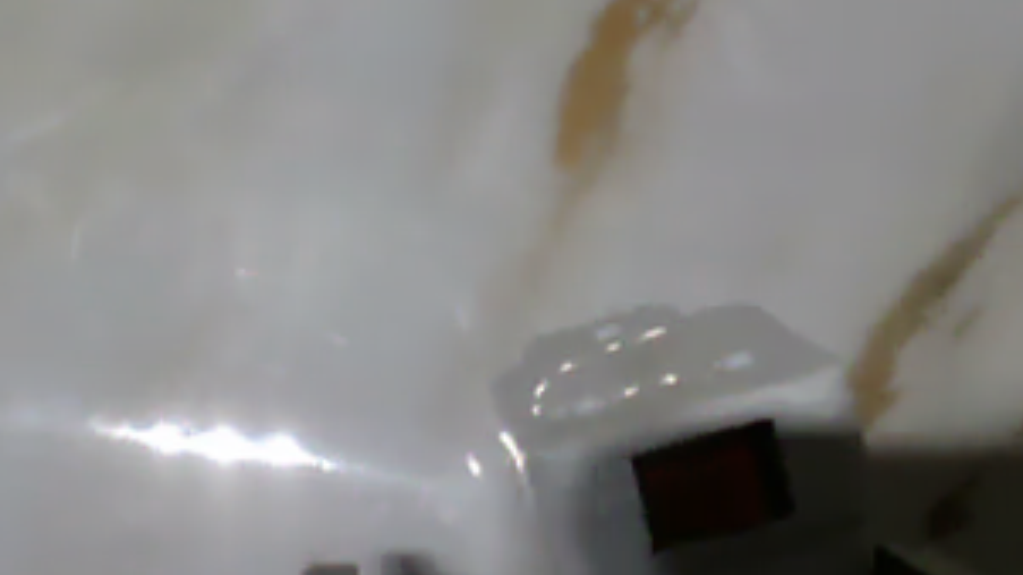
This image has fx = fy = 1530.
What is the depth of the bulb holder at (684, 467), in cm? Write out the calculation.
True span ≈ 4.3 cm
Edges: (546, 530), (852, 407)
Apparent span = √((852 - 546)² + (530 - 407)²) = 330 px
Depth = focal length · true span / apparent span = 1530 · 4.3 / 330 = 19.9 cm
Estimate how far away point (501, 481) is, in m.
0.270
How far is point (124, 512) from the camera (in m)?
0.272
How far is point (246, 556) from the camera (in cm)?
27.0
